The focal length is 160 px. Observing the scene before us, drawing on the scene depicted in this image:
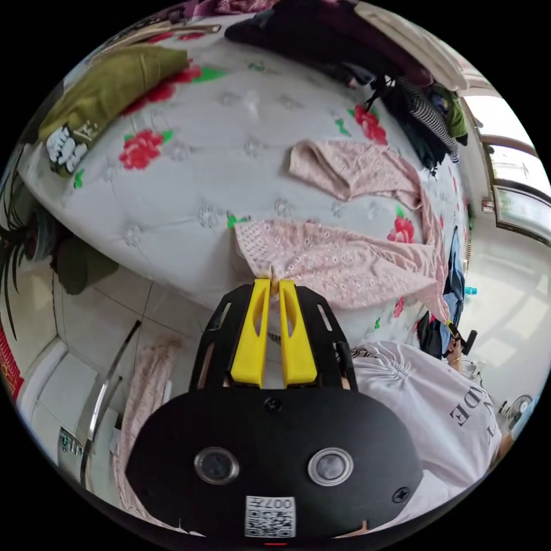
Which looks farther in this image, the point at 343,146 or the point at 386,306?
the point at 386,306

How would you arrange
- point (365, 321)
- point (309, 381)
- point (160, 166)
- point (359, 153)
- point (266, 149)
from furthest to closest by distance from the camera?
point (365, 321) > point (359, 153) > point (266, 149) > point (160, 166) > point (309, 381)

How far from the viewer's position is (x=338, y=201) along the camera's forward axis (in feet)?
0.958

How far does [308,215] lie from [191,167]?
21.3cm

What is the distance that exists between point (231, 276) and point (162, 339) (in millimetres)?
1147

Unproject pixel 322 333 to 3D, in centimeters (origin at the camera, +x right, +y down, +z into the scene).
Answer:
(2.4, 2.8, 7.9)

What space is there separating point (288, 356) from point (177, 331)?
48.27 inches

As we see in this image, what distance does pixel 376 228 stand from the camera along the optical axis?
1.129ft

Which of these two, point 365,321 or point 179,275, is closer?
point 179,275

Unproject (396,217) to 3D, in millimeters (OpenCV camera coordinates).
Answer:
(340, -175, 366)

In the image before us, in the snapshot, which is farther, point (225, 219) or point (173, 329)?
point (173, 329)

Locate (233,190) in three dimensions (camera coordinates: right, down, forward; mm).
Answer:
(-66, -136, 223)

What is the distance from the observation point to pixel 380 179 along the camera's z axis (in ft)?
1.053

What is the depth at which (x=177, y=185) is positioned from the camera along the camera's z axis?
0.189m

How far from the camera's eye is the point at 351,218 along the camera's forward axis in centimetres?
31.2

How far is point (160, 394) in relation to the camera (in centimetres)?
57.5

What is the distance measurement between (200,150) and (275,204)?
0.153 m

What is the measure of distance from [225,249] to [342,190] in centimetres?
26.1

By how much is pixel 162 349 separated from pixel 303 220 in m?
1.216

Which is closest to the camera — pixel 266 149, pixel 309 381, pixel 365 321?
pixel 309 381

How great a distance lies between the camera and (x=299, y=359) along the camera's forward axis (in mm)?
68

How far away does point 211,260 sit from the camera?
232mm

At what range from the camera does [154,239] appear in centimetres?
19.2
